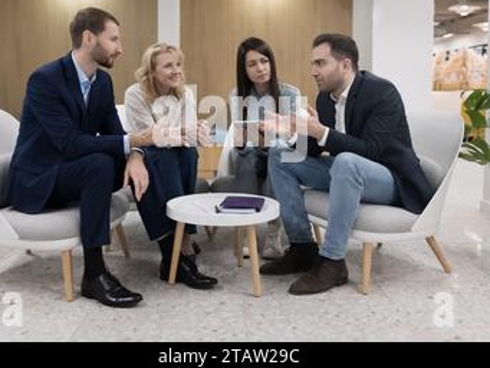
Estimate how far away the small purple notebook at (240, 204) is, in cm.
229.1
